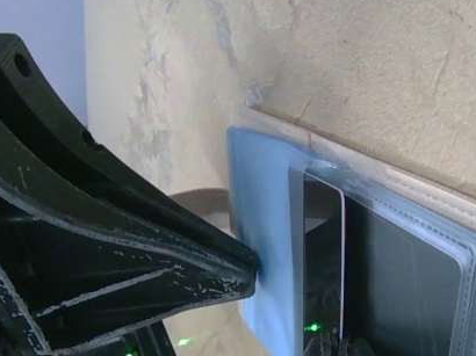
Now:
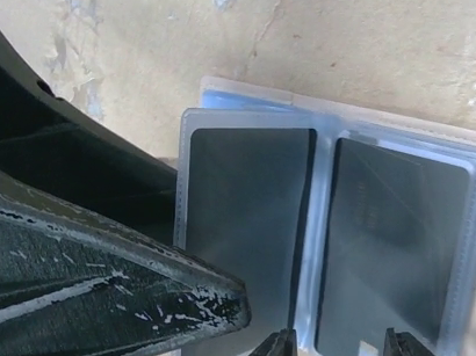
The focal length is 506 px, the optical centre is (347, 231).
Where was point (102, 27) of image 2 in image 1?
[169, 86]
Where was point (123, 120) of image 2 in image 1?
[184, 177]
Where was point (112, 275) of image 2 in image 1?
moved
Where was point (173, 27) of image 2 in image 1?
[216, 111]
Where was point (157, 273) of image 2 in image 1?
moved
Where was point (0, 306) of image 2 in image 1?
moved
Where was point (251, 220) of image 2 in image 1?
moved
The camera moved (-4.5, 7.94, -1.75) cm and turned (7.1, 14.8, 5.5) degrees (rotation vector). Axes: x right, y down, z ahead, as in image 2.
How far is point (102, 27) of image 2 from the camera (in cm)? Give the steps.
Same point in image 1: (169, 86)
Lens distortion: small
Corrected for the turn = (169, 86) rotated by (-7.1, -14.8, -5.5) degrees = (-1, 163)
Parallax in y = 163 − 27 = 136 px
Pixels from centre = 163 − 231 = -68 px
Depth = (focal length × move down − pixels from centre × move ahead) / parallax = (506 × 7.94 − (-68) × (-1.75)) / 136 = (4017.64 − 119) / 136 = 3898.64 / 136 = 28.7 cm
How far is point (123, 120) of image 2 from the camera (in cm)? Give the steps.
Same point in image 1: (184, 177)
Lens distortion: small
Corrected for the turn = (184, 177) rotated by (-7.1, -14.8, -5.5) degrees = (22, 262)
Parallax in y = 262 − 120 = 142 px
Pixels from centre = 262 − 231 = 31 px
Depth = (focal length × move down − pixels from centre × move ahead) / parallax = (506 × 7.94 − 31 × (-1.75)) / 142 = (4017.64 − (-54.25)) / 142 = 4071.89 / 142 = 28.7 cm
